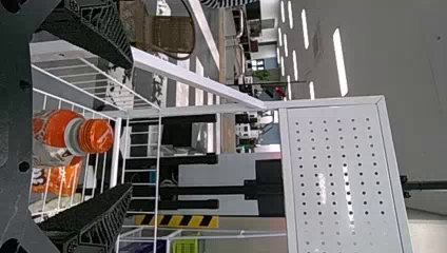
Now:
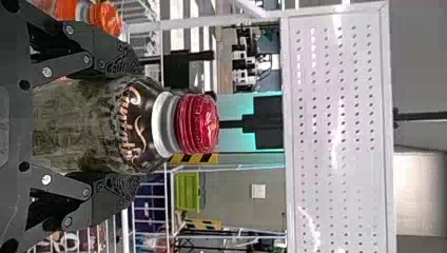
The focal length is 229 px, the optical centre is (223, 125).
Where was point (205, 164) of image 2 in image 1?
[204, 229]
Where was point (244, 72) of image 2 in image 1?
[246, 126]
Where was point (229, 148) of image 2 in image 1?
[231, 213]
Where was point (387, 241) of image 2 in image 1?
out of view
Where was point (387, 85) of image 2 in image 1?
[395, 180]
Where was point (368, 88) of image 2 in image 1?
[374, 182]
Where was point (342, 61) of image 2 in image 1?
[343, 153]
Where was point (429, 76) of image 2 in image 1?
[432, 137]
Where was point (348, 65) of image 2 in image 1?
[350, 158]
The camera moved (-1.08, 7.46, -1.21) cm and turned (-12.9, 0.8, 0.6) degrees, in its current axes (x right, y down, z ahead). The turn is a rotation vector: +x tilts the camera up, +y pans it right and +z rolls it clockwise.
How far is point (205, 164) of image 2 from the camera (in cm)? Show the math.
Match in image 1: (204, 229)
Lens distortion: small
With the camera's turn undone = (204, 229) rotated by (12.9, -0.8, -0.6) degrees = (203, 172)
Shift in y = 172 - 164 = 8 px, too small to triangulate
Depth by eye ~ 211.4 cm
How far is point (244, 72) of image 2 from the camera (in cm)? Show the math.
Match in image 1: (246, 126)
Lens distortion: small
With the camera's turn undone = (246, 126) rotated by (12.9, -0.8, -0.6) degrees = (243, 73)
Shift in x = 243 - 244 = -1 px, too small to triangulate
Depth by eye ~ 814.8 cm
